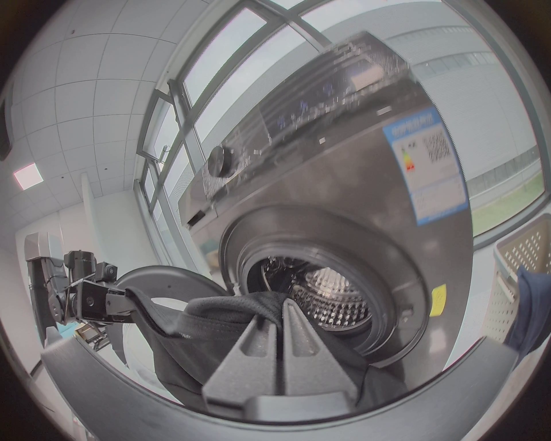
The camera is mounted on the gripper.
Tell me the distance from the viewpoint to the surface at <328, 261>. Roughly is fine.
=> 8in
Which one is farther, camera-wise: the surface at <230, 285> or the surface at <269, 106>?
=> The surface at <230, 285>
What's the distance between the surface at <230, 285> and the surface at <328, 261>? Roughly is fine.
=> 12in
Estimate depth: the surface at <331, 185>. Roughly is fine.
=> 6in
What's the as-the-crow-flies distance from the surface at <331, 185> to the surface at <173, 172>? Roughly is fine.
=> 98in
Estimate the distance between the camera and the surface at <173, 172>. Roughly is fine.
=> 76in
